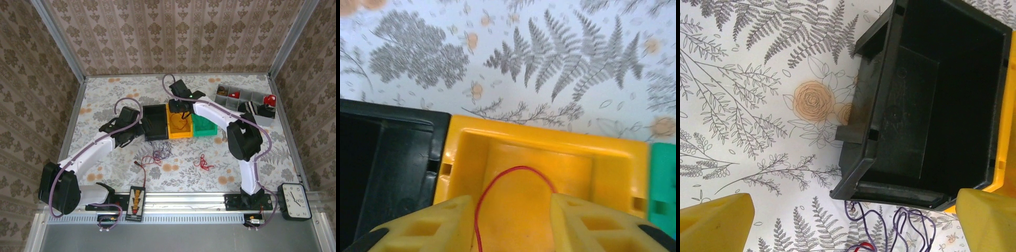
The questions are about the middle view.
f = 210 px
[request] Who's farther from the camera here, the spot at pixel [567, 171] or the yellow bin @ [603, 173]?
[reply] spot at pixel [567, 171]
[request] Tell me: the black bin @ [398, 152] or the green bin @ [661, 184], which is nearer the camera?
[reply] green bin
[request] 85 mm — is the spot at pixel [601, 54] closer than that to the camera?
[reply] Nope.
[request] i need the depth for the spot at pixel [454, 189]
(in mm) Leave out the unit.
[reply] 128
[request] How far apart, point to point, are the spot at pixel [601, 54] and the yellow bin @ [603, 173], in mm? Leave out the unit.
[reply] 121
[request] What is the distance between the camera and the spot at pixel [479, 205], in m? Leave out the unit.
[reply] 0.192
